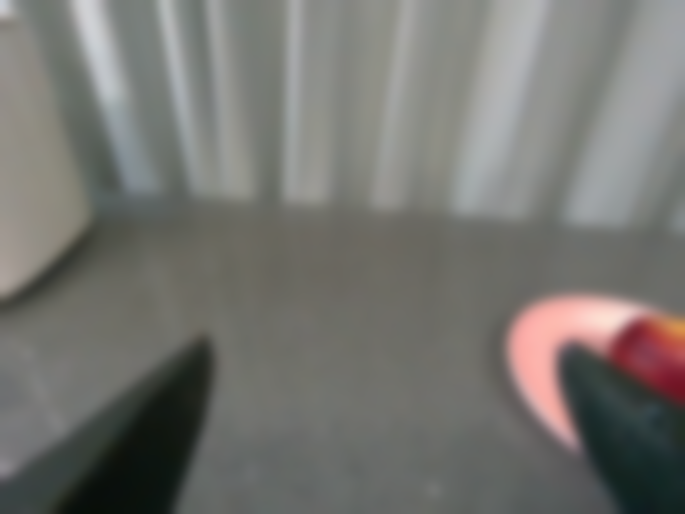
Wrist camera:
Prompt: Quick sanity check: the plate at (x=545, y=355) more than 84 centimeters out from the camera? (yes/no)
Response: no

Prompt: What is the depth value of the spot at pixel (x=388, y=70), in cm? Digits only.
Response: 62.6

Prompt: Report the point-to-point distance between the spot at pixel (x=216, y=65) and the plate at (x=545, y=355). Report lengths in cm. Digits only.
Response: 57.6

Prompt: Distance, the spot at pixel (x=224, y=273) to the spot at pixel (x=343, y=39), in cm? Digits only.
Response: 36.8

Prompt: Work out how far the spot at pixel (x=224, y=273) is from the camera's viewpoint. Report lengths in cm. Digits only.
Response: 57.2

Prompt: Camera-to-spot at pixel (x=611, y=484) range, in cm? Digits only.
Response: 8.2

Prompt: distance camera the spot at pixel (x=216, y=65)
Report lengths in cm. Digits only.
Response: 61.8

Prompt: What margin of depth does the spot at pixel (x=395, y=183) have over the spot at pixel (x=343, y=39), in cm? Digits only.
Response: 10.6

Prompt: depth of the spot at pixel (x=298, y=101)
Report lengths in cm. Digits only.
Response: 63.5

